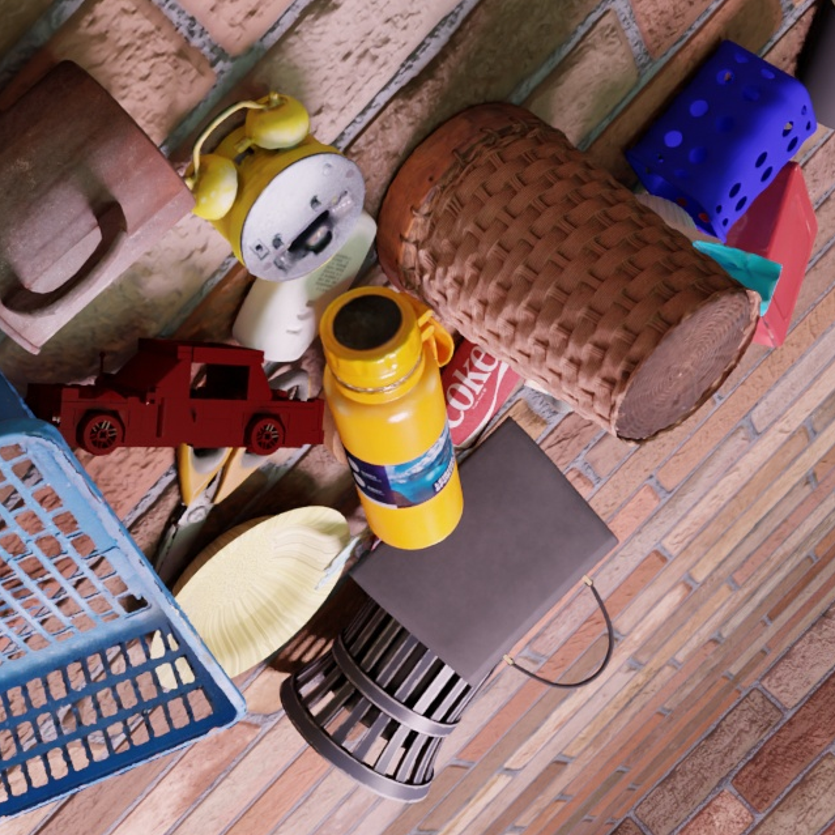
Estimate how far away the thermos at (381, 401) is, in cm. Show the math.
Edge pixels: (383, 287), (399, 548)
Actual span parallel to the image plane ≈ 18.0 cm
Span in the image = sqrt((399 - 383)^2 + (548 - 287)^2) = 261 px
Focal length ≈ 1200 px
Depth = focal length * actual span / span in the image = 1200 * 18.0 / 261 = 82.8 cm
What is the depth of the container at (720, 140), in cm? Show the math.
Edge pixels: (779, 68), (669, 200)
Actual span parallel to the image plane ≈ 13.2 cm
Span in the image = sqrt((779 - 669)^2 + (200 - 68)^2) = 172 px
Depth = focal length * actual span / span in the image = 1200 * 13.2 / 172 = 92.1 cm
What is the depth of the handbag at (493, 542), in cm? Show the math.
Edge pixels: (565, 476), (410, 633)
Actual span parallel to the image plane ≈ 17.5 cm
Span in the image = sqrt((565 - 410)^2 + (633 - 476)^2) = 221 px
Depth = focal length * actual span / span in the image = 1200 * 17.5 / 221 = 95.0 cm
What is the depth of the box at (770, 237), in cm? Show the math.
Edge pixels: (801, 166), (753, 338)
Actual span parallel to the image plane ≈ 15.3 cm
Span in the image = sqrt((801 - 753)^2 + (338 - 166)^2) = 179 px
Depth = focal length * actual span / span in the image = 1200 * 15.3 / 179 = 102.6 cm
